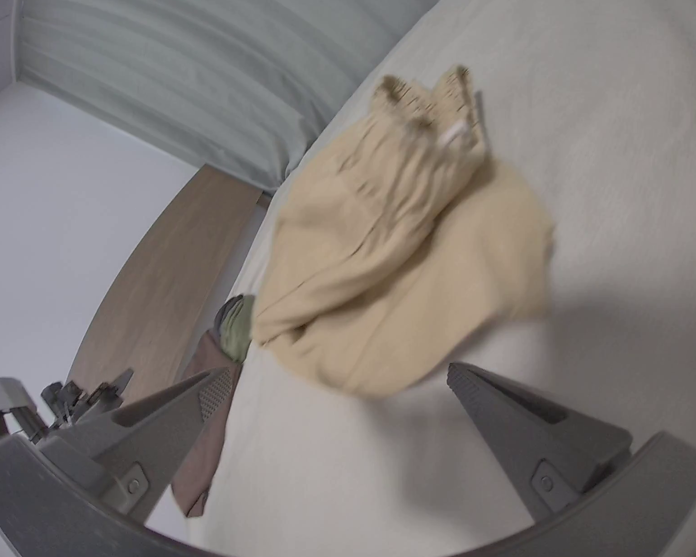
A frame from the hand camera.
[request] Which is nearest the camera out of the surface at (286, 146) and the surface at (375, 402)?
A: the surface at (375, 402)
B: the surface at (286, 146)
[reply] A
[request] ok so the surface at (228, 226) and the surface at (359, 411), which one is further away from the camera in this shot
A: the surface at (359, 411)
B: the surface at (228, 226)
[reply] B
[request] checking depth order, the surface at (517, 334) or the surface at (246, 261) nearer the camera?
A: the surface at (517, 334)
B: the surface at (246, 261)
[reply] A
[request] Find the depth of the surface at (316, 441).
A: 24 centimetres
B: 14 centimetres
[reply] B
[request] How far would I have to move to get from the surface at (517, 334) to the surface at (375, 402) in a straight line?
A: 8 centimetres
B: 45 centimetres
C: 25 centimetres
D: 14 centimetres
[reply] A
